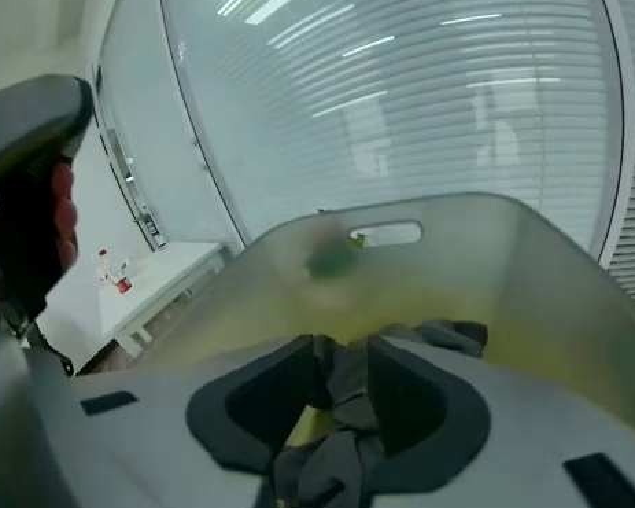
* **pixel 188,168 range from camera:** 75.7 centimeters
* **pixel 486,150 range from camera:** 27.7 centimeters
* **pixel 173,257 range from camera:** 99.2 centimeters
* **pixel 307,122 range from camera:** 42.8 centimeters
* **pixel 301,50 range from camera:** 32.7 centimeters
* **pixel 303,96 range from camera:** 39.4 centimeters
